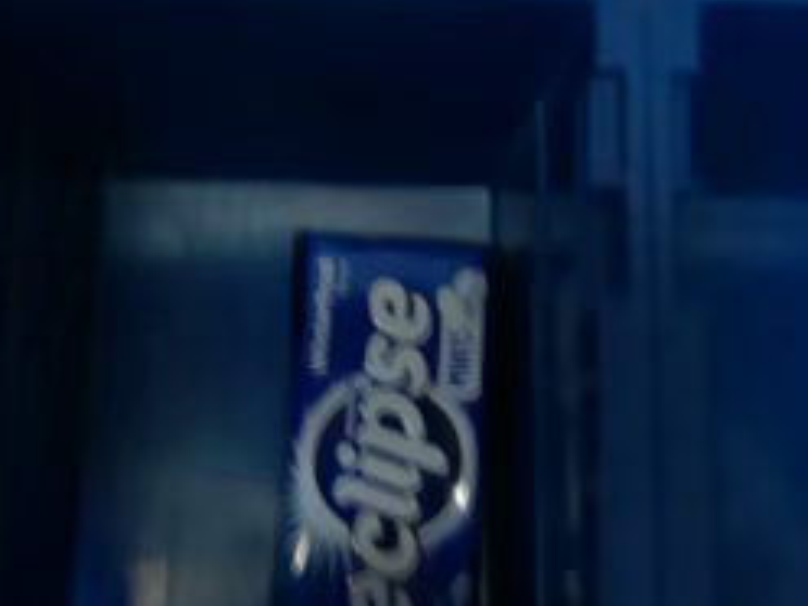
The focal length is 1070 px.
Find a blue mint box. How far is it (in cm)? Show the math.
Location: (389, 418)
Opposite edges: (291, 446), (479, 458)
Apparent span = √((479 - 291)² + (458 - 446)²) = 188 px
Physical span ≈ 3.3 cm
Distance = focal length × physical span / apparent span = 1070 × 3.3 / 188 = 18.8 cm
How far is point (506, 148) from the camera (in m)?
0.194
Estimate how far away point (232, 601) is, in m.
0.204
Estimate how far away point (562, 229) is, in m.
0.158
